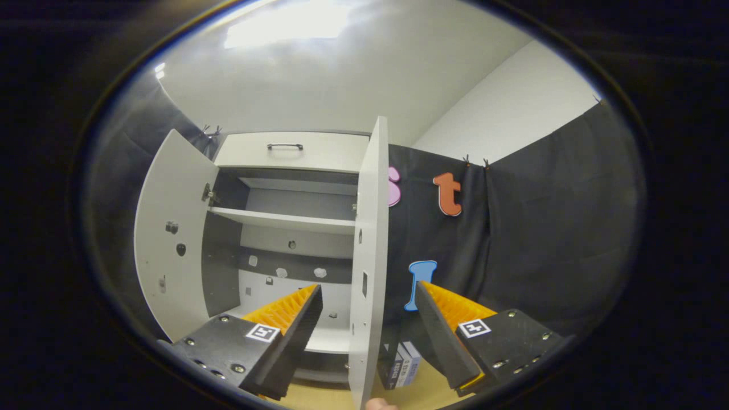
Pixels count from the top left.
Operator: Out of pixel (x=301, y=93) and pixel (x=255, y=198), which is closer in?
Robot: Pixel (x=255, y=198).
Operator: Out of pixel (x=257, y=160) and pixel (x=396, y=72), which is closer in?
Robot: Pixel (x=257, y=160).
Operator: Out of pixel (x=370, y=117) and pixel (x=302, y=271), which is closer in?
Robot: Pixel (x=302, y=271).
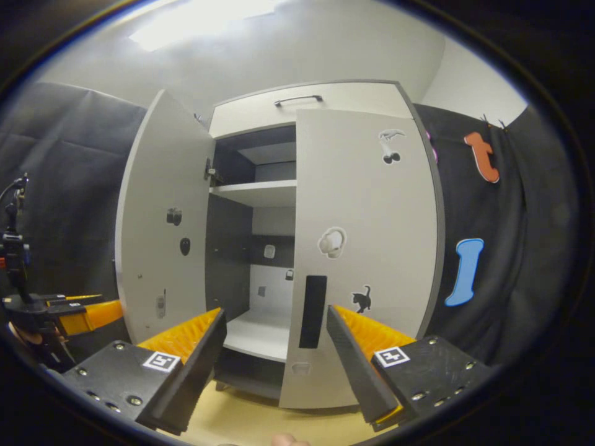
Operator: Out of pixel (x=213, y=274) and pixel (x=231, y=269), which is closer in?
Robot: Pixel (x=213, y=274).
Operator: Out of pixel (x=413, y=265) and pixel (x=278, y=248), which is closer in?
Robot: Pixel (x=413, y=265).
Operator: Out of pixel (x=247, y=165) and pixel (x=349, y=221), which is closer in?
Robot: Pixel (x=349, y=221).
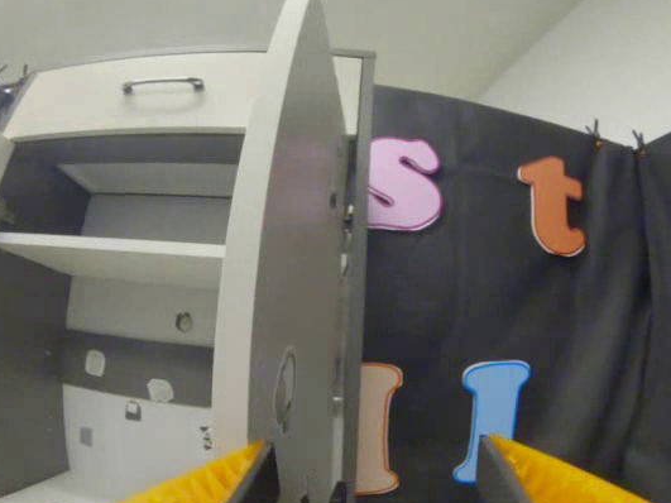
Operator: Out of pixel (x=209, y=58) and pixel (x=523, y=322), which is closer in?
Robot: Pixel (x=209, y=58).
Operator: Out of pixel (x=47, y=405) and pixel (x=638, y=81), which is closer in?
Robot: Pixel (x=47, y=405).
